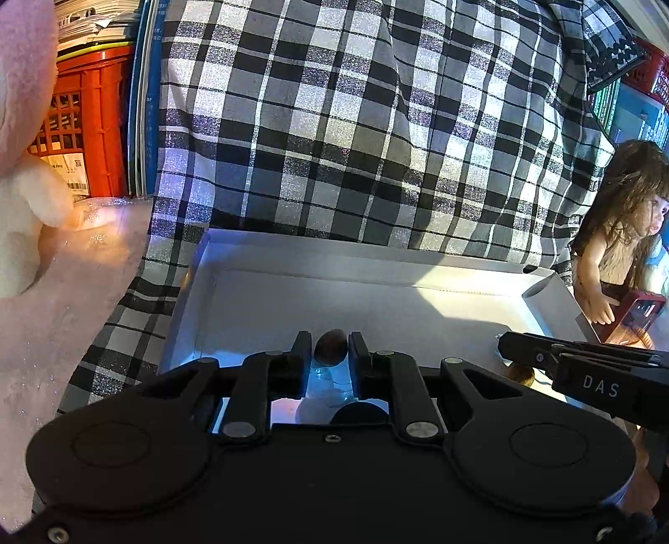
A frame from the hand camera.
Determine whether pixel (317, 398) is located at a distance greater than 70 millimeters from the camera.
yes
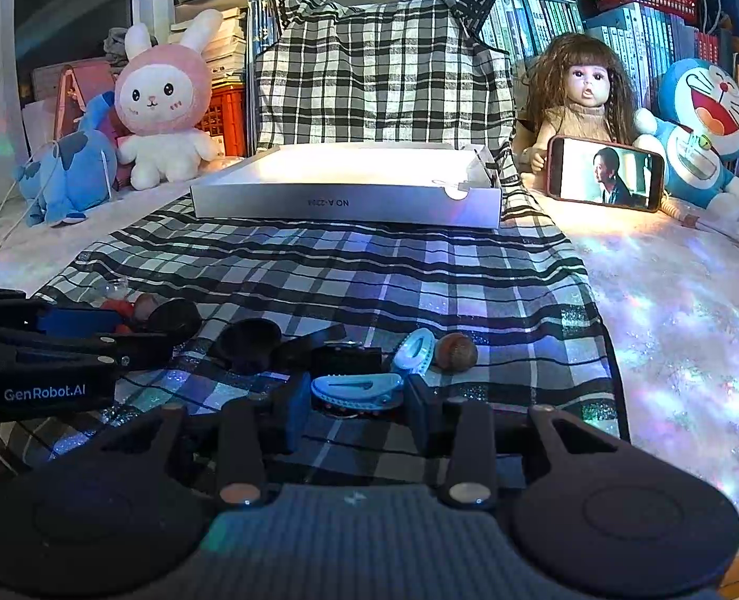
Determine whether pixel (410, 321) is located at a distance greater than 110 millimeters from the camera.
yes
